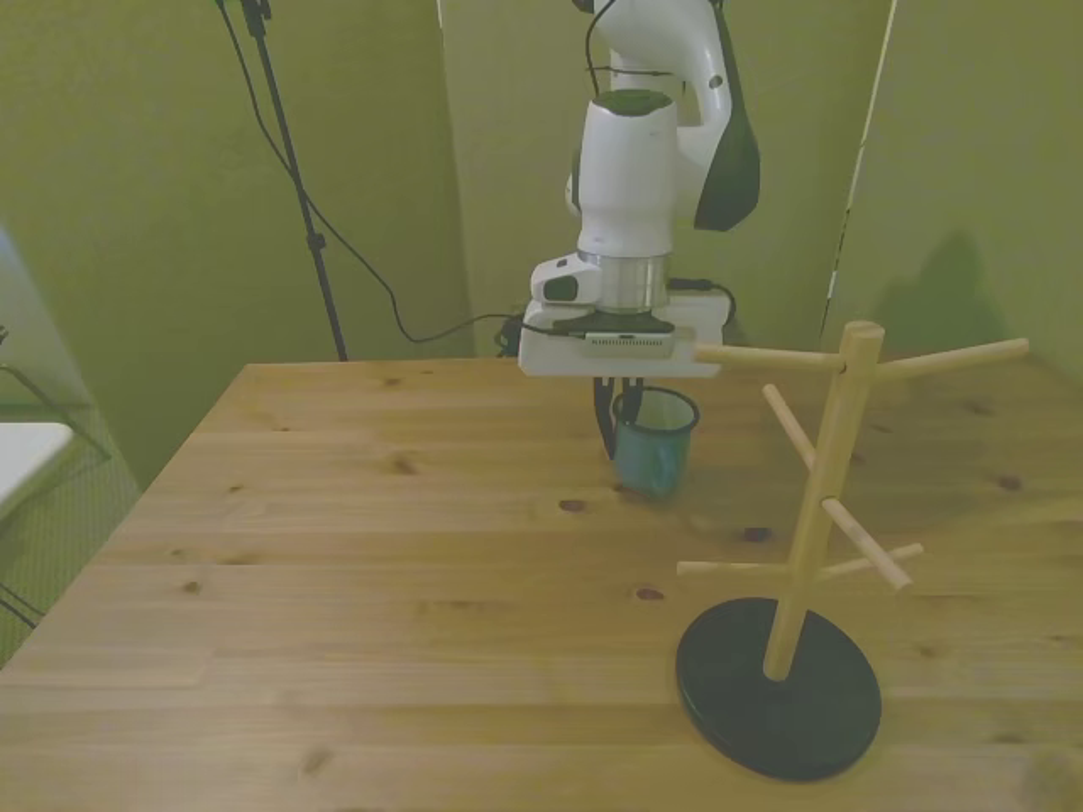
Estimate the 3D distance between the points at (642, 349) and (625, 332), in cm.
2.4
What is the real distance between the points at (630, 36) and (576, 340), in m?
0.35
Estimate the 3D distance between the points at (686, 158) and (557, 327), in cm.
19.7
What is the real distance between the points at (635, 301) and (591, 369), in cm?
8.8
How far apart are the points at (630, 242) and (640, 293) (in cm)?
4.7
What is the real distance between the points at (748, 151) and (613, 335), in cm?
21.1
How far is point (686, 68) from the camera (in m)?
0.71
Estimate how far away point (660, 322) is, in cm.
63.4
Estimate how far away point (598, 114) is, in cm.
55.4
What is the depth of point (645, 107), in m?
0.54
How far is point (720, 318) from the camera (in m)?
0.63
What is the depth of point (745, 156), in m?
0.62
